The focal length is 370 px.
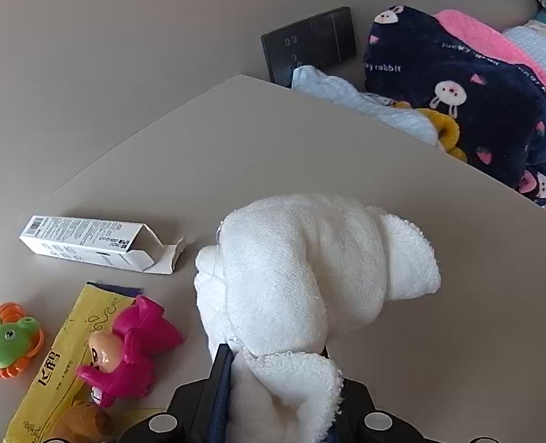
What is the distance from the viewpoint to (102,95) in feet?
1.120

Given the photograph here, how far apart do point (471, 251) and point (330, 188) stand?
11.1 cm

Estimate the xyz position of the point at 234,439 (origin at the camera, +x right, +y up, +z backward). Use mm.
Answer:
(-10, -57, -84)

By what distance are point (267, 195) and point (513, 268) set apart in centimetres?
18.1

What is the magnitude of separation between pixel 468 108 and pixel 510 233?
23.4 cm

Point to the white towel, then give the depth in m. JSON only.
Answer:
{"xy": [301, 280], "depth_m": 0.102}

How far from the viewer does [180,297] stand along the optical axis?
224 millimetres

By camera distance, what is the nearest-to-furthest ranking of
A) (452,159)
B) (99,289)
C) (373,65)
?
1. (99,289)
2. (452,159)
3. (373,65)

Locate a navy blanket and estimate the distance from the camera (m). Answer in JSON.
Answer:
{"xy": [467, 97], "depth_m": 0.380}

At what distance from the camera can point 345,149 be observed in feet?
0.963

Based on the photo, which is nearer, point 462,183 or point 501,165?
point 462,183

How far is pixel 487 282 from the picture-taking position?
19.0 cm

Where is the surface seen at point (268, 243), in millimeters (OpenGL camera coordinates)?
(-1, -6, -106)

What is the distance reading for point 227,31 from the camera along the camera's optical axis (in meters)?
0.397

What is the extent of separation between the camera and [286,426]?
84 millimetres

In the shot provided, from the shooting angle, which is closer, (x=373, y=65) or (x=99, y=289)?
(x=99, y=289)

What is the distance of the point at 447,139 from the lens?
0.376 metres

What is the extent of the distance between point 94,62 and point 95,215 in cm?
16.2

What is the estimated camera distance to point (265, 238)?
0.352 ft
